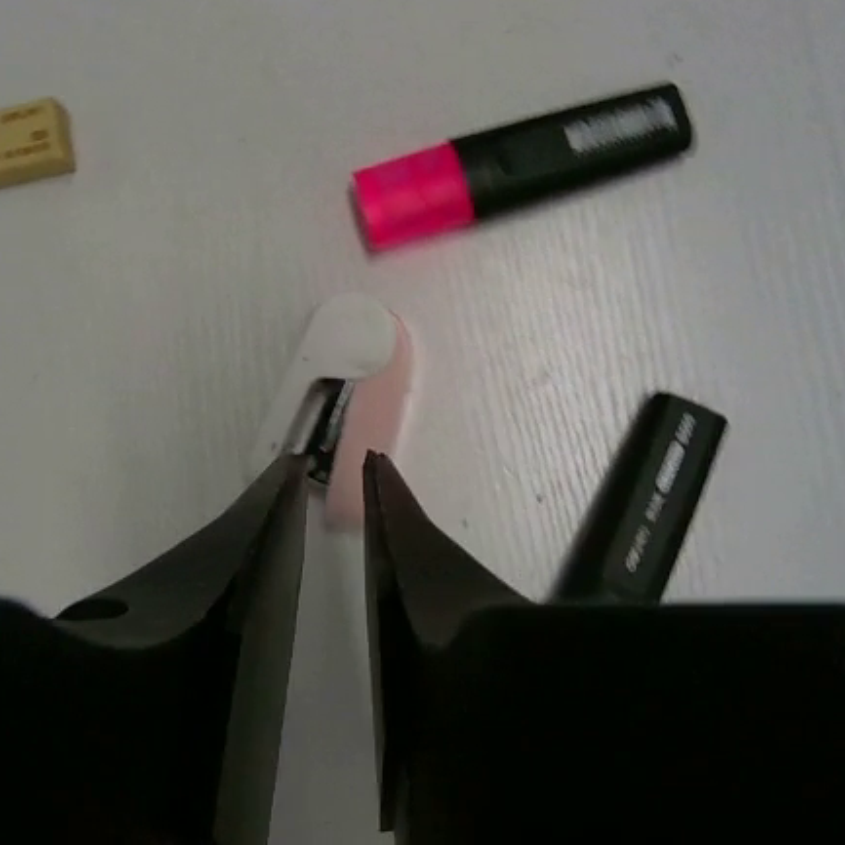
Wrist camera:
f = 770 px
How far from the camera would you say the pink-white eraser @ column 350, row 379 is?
221 millimeters
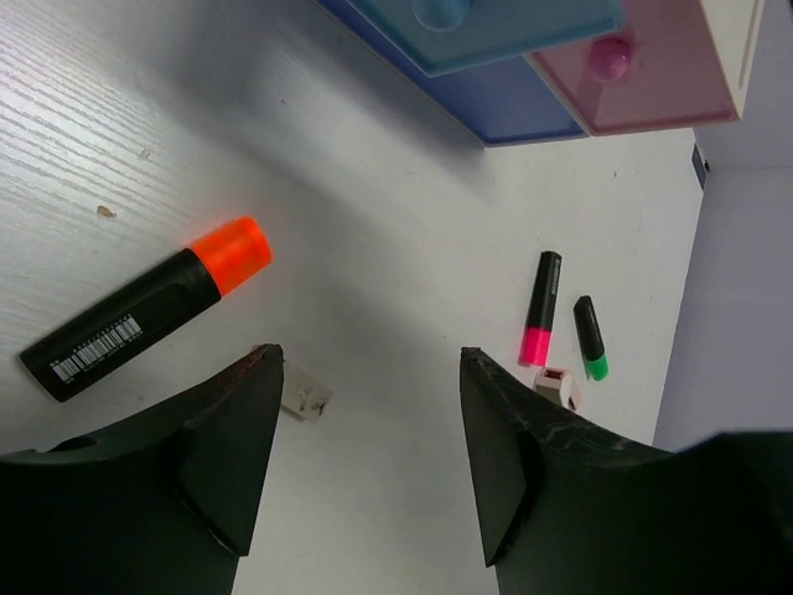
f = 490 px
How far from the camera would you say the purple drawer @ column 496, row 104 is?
308 millimeters
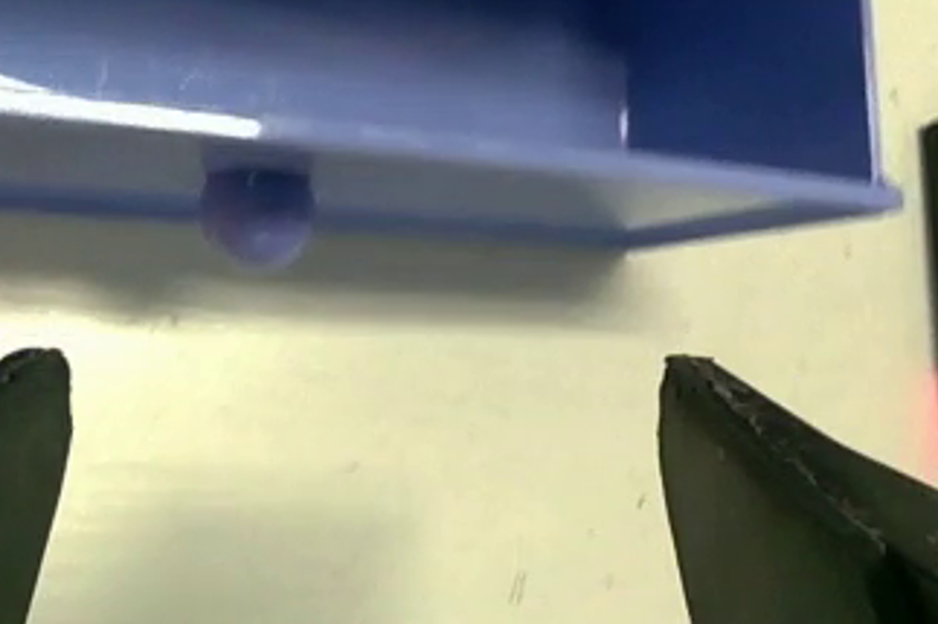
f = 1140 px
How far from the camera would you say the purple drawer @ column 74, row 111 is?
142 millimeters
